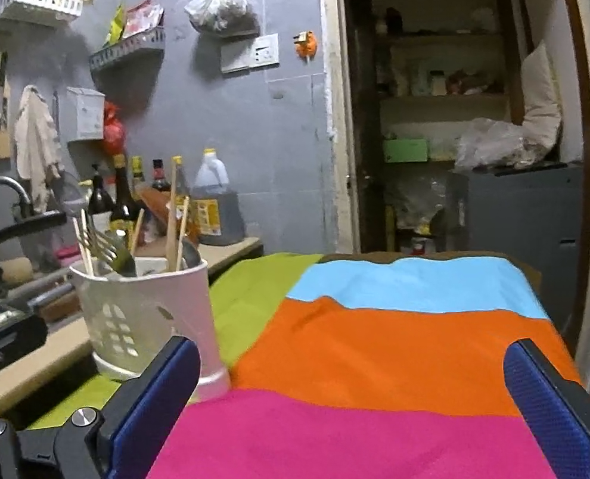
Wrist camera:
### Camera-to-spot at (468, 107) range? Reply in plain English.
The distance from the camera to the spot at (468, 107) comes out to 73.8 inches.

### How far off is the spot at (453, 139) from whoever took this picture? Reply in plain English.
The spot at (453, 139) is at a depth of 76.7 inches.

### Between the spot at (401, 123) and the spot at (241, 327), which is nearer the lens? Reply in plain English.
From the camera's viewpoint, the closer of the spot at (241, 327) and the spot at (401, 123) is the spot at (241, 327).

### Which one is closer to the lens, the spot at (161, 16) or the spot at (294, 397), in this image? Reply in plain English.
Between the spot at (161, 16) and the spot at (294, 397), the one more in the foreground is the spot at (294, 397).

